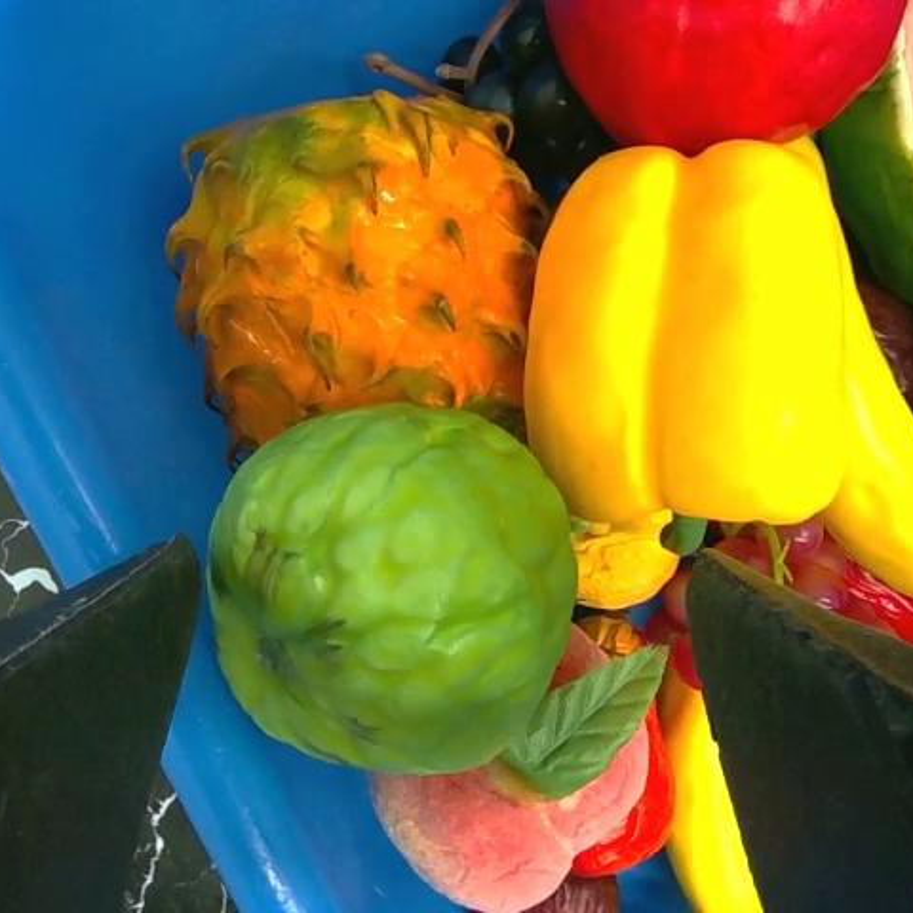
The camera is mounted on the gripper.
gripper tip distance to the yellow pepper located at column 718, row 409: 2.4 in
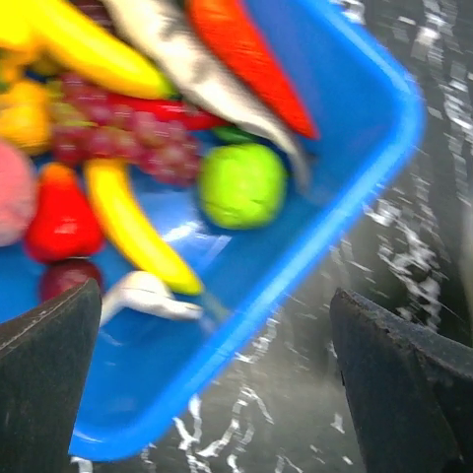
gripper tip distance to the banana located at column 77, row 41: 8.9 in
